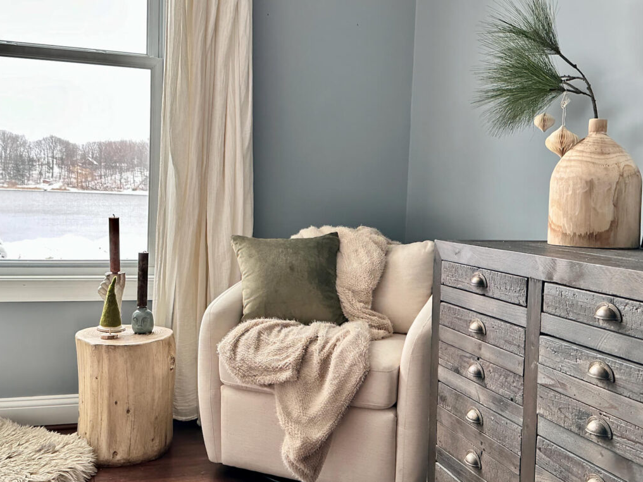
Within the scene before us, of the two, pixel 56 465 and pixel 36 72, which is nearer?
pixel 56 465

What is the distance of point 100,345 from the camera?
6.79ft

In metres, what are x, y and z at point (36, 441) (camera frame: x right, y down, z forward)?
(-1.11, 0.78, 2.23)

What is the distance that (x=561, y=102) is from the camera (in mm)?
1897

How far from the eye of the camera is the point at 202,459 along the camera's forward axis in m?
2.21

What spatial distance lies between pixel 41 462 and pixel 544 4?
228 centimetres

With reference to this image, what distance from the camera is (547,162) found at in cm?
200

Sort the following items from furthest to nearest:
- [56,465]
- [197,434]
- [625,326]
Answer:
[197,434] > [56,465] > [625,326]

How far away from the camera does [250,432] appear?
6.38ft

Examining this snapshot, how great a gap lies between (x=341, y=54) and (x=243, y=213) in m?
0.96

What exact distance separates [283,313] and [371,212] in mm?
1029

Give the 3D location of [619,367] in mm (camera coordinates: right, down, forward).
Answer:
(561, 239, 1078)

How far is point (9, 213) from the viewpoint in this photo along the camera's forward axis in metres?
2.55

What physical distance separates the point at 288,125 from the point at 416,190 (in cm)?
73

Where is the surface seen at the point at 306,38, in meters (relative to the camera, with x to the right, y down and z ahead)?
(-0.07, -0.99, 2.80)

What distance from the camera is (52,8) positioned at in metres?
2.52

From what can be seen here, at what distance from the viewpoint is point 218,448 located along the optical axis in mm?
2035

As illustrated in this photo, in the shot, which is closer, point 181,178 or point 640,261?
point 640,261

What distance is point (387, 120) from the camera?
9.67 feet

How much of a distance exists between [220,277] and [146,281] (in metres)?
0.38

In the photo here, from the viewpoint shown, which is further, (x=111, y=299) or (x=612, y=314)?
(x=111, y=299)

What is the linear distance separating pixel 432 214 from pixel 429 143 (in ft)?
1.16

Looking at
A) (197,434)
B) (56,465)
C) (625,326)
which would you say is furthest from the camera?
(197,434)
